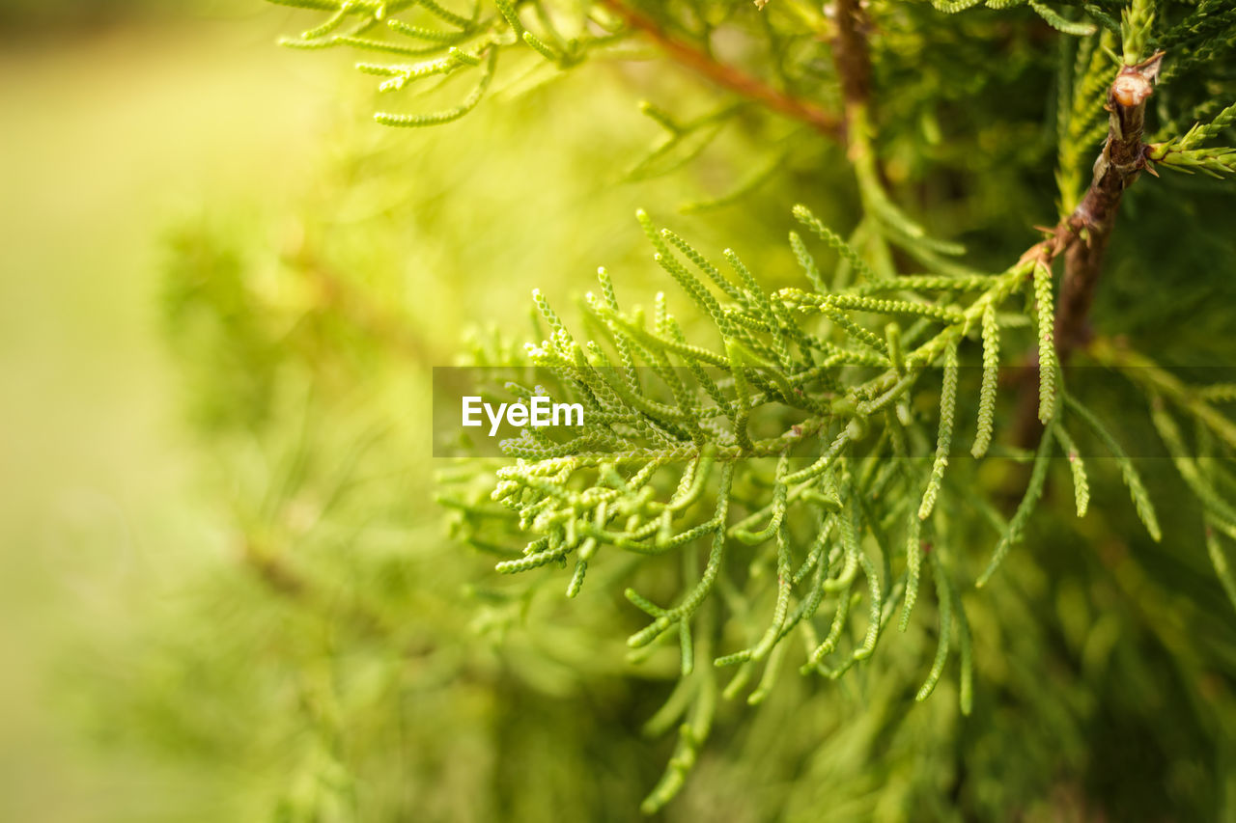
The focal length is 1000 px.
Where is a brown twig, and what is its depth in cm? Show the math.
Location: (1093, 223)
Edge pixels: (1023, 441), (1160, 52)
Size in the image = √((1160 − 1023)² + (441 − 52)²) = 412 px
True size ≈ 5.3 cm
Distance from the camera = focal length × true size ÷ size in the image = 1000 × 5.3 ÷ 412 = 12.9 cm
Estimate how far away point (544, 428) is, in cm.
12.6
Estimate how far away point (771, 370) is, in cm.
11.8
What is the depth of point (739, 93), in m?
0.175
